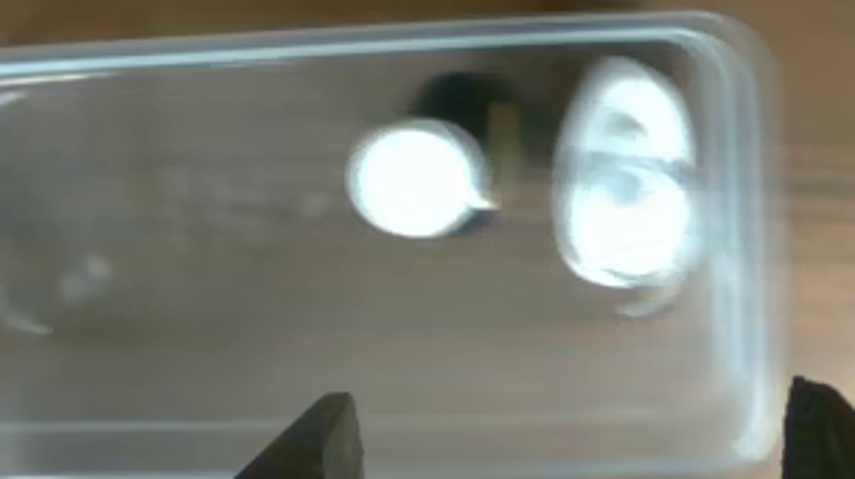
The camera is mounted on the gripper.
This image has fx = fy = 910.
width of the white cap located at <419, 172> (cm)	4
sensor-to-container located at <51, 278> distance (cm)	37
